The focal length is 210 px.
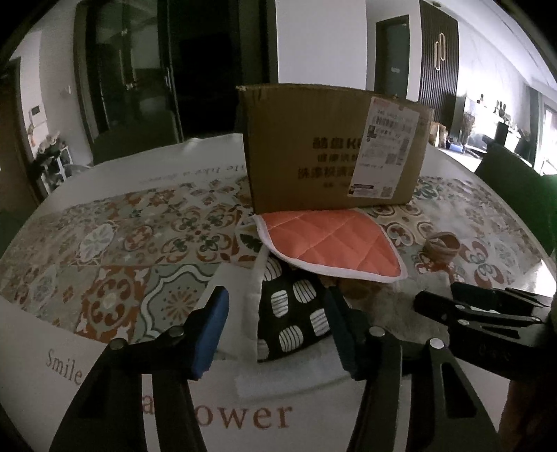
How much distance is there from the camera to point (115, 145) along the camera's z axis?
561 millimetres

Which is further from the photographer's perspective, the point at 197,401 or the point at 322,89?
the point at 322,89

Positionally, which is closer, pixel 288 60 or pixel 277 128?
pixel 277 128

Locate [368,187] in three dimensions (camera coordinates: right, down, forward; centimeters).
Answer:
(11.7, -6.3, 25.0)

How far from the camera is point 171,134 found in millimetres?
586

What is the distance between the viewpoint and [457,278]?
0.178 meters

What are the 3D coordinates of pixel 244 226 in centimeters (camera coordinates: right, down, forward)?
(-3.8, -1.2, 25.7)

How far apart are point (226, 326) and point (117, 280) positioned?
0.149 meters

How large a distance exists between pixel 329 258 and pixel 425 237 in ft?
0.583

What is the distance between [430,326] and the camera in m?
0.135

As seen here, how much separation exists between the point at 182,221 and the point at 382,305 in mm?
256

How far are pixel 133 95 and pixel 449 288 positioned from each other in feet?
6.355

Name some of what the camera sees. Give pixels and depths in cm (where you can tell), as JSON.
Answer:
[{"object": "dark chair", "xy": [515, 181]}, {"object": "white strip", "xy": [252, 306], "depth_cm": 12.1}, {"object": "cardboard box", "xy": [334, 146], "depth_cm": 20.9}]

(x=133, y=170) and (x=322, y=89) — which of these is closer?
(x=322, y=89)

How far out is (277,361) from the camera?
13.9cm

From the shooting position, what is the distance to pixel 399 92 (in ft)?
7.028

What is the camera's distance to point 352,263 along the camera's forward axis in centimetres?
15.5

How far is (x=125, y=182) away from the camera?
1.297 ft
